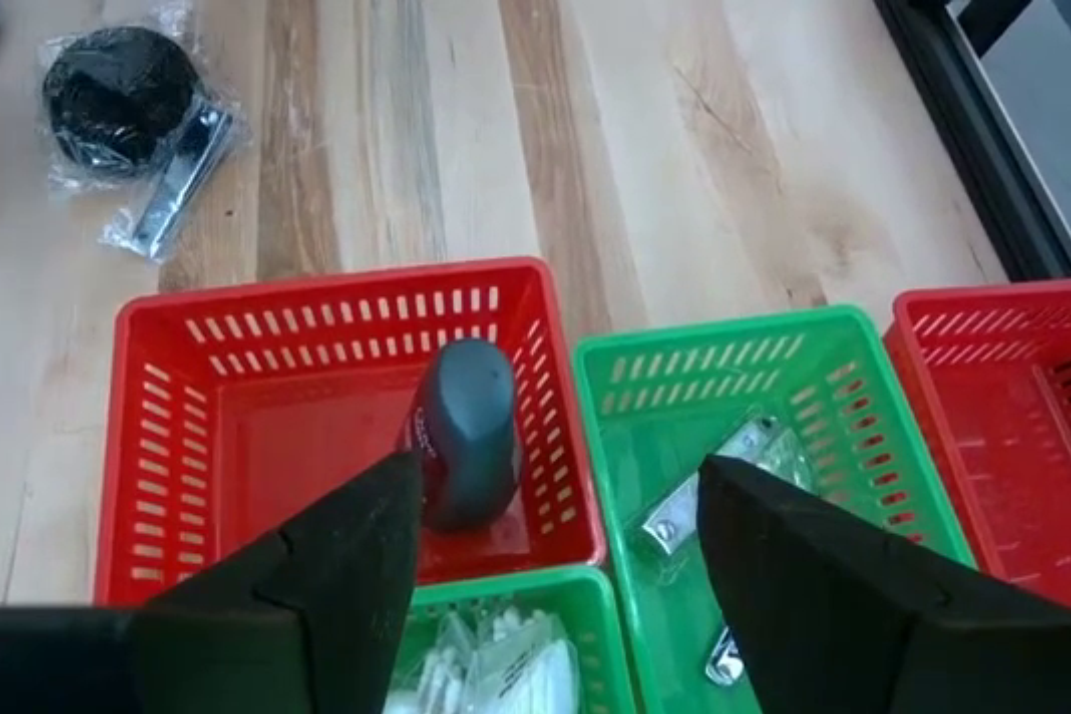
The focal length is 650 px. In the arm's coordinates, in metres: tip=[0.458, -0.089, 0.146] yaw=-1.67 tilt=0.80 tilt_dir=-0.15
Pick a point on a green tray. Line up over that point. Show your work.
Green tray: at (799, 382)
Spot straight below the gripper: (517, 560)
Offset right in the picture ≈ 0.119 m
Offset up in the picture ≈ 0.076 m
Picture right, in the arm's axes = (cos(yaw), sin(yaw)) = (cos(-1.67), sin(-1.67)) = (-0.099, -0.995)
Picture up, in the arm's axes = (-sin(yaw), cos(yaw)) = (0.995, -0.099)
Move = offset right * picture right + offset up * picture up = 0.119 * (-0.099, -0.995) + 0.076 * (0.995, -0.099) = (0.064, -0.126) m
Target = tip + move = (0.458, -0.089) + (0.064, -0.126) = (0.522, -0.215) m
Distance to move = sqrt(0.064^2 + (-0.126)^2) = 0.141 m
Lined up before the move (within 0.02 m)? 0.141 >= 0.02, so no
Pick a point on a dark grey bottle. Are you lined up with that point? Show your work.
Dark grey bottle: at (466, 426)
Spot straight below the gripper: (517, 560)
Offset right in the picture ≈ -0.016 m
Offset up in the picture ≈ 0.023 m
Picture right, in the arm's axes = (cos(yaw), sin(yaw)) = (cos(-1.67), sin(-1.67)) = (-0.099, -0.995)
Picture up, in the arm's axes = (-sin(yaw), cos(yaw)) = (0.995, -0.099)
Move = offset right * picture right + offset up * picture up = -0.016 * (-0.099, -0.995) + 0.023 * (0.995, -0.099) = (0.024, 0.014) m
Target = tip + move = (0.458, -0.089) + (0.024, 0.014) = (0.482, -0.075) m
Distance to move = sqrt(0.024^2 + 0.014^2) = 0.028 m
Lined up (within 0.02 m)? 0.028 >= 0.02, so no
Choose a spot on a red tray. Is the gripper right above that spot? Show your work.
Red tray: at (175, 410)
Spot straight below the gripper: (517, 560)
Offset right in the picture ≈ -0.125 m
Offset up in the picture ≈ 0.057 m
Picture right, in the arm's axes = (cos(yaw), sin(yaw)) = (cos(-1.67), sin(-1.67)) = (-0.099, -0.995)
Picture up, in the arm's axes = (-sin(yaw), cos(yaw)) = (0.995, -0.099)
Move = offset right * picture right + offset up * picture up = -0.125 * (-0.099, -0.995) + 0.057 * (0.995, -0.099) = (0.069, 0.119) m
Target = tip + move = (0.458, -0.089) + (0.069, 0.119) = (0.527, 0.030) m
Distance to move = sqrt(0.069^2 + 0.119^2) = 0.138 m
Lined up (within 0.02 m)? 0.138 >= 0.02, so no
